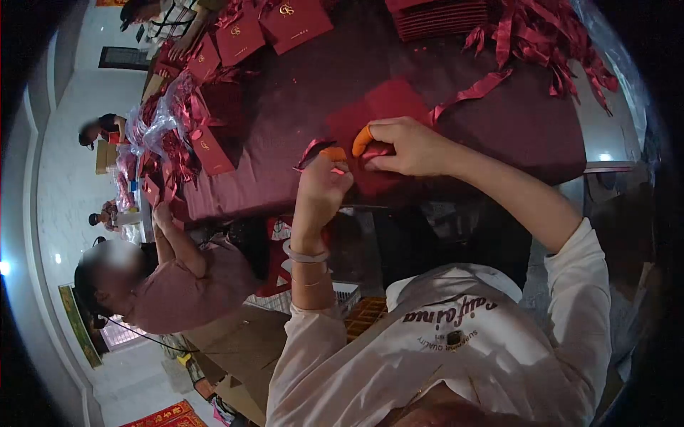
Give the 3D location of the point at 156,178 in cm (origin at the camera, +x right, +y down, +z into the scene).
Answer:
(-91.5, -20.0, 82.6)

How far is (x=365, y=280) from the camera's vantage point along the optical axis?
1261mm

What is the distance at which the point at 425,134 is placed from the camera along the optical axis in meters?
0.223

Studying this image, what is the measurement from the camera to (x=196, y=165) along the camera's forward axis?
1.874 feet

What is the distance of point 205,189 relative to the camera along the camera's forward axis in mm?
569

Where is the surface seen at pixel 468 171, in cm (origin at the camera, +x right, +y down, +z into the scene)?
(15.7, -5.4, 22.1)

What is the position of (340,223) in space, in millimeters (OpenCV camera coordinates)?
(28, 35, 1204)

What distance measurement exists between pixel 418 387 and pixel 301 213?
24.0 cm

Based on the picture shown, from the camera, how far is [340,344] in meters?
0.275

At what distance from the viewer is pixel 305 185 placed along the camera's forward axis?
26.1cm

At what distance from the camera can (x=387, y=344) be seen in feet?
0.741

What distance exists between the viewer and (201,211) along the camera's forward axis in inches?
23.51

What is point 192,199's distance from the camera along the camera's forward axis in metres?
0.627
